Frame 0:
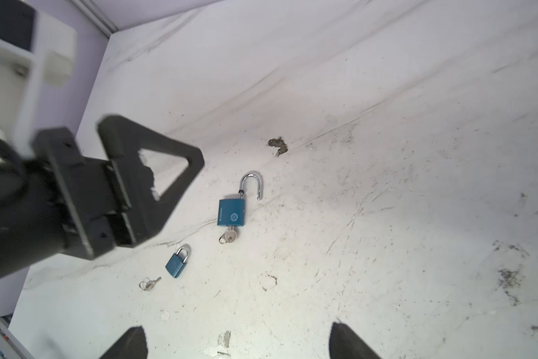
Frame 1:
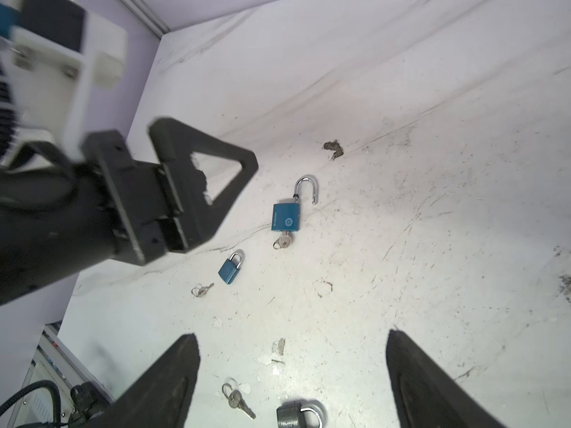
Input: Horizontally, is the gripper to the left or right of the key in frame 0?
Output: right
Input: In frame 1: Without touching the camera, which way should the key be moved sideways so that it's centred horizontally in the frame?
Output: right
